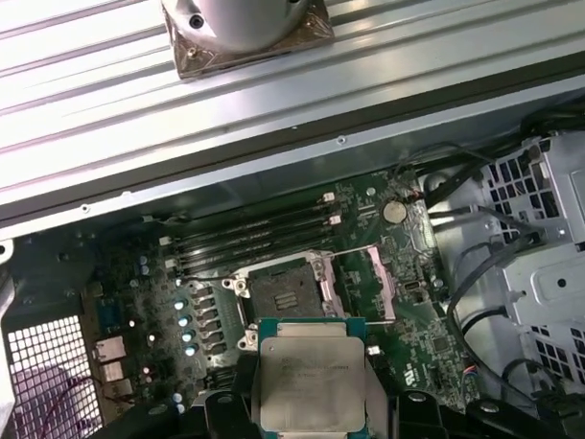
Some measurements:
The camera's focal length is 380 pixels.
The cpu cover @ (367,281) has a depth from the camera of 0.338 m.
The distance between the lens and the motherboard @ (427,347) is 0.332 m.
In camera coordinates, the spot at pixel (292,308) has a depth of 0.333 m.
